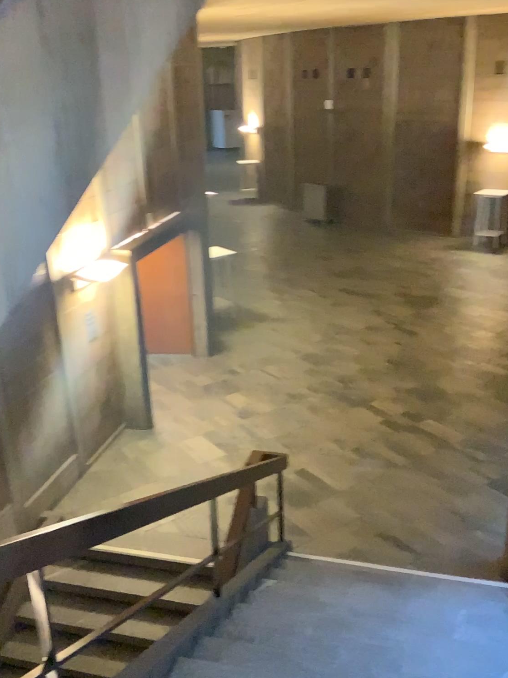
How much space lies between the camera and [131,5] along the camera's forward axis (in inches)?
123

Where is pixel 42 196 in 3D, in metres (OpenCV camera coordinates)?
(-0.76, -0.51, 2.60)

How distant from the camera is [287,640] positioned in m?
3.90

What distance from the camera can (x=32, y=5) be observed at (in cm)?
246

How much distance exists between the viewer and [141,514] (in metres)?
2.94

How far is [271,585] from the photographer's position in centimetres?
486

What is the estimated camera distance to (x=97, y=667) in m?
2.96

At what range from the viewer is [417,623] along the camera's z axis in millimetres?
4429

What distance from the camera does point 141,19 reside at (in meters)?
3.22

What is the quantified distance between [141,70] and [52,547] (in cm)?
211

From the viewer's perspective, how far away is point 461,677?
3.61 m

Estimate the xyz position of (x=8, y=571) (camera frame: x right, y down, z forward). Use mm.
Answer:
(-731, 693, 2115)

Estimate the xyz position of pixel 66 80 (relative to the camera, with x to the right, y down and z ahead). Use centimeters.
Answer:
(-71, -97, 275)
